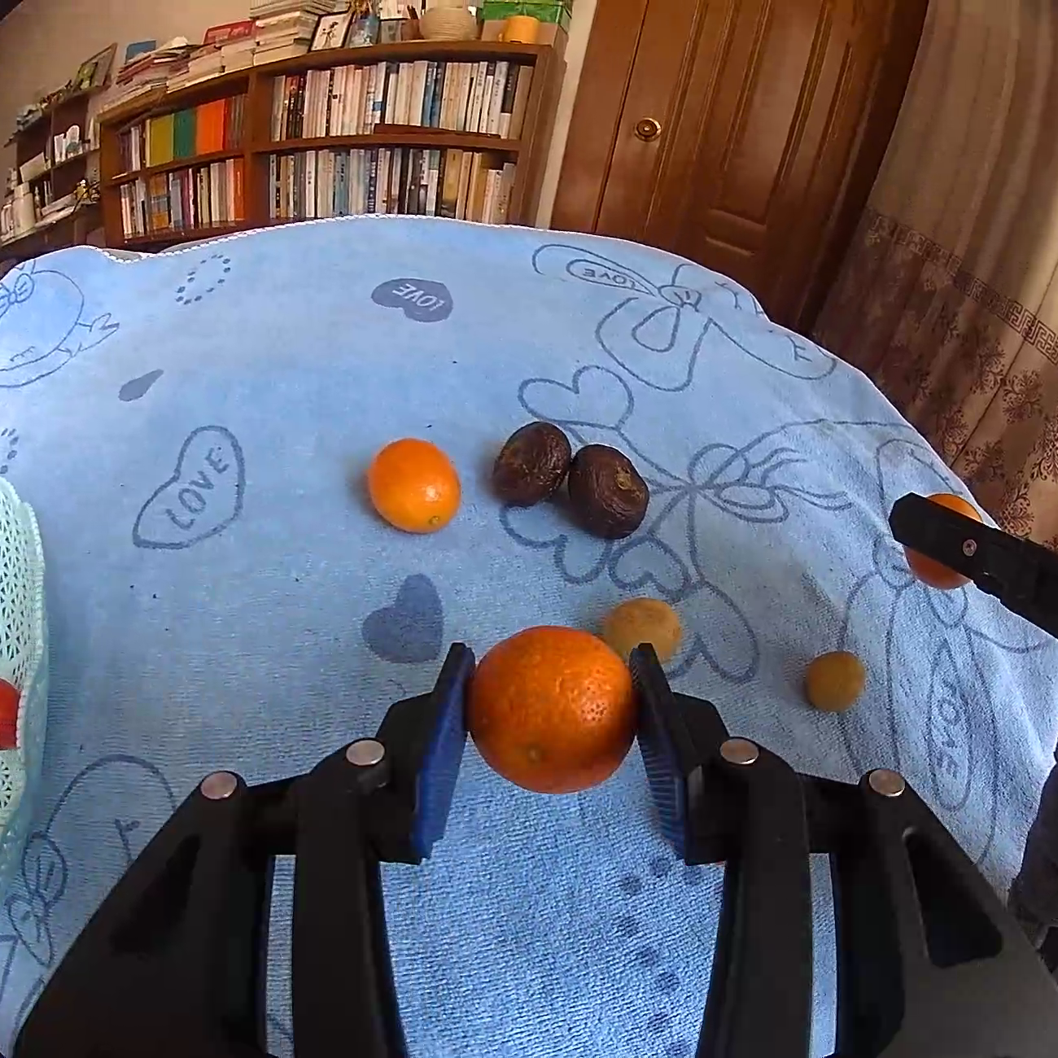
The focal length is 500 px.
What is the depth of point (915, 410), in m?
0.895
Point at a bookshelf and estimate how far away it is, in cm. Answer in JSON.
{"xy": [326, 139], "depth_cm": 93.2}
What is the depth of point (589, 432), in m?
0.270
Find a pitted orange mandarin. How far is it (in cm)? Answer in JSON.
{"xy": [552, 717], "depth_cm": 9.7}
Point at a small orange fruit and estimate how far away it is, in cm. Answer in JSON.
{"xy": [413, 485], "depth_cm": 19.0}
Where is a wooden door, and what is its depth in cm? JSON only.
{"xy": [717, 123], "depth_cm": 94.0}
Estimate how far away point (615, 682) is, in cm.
10.3
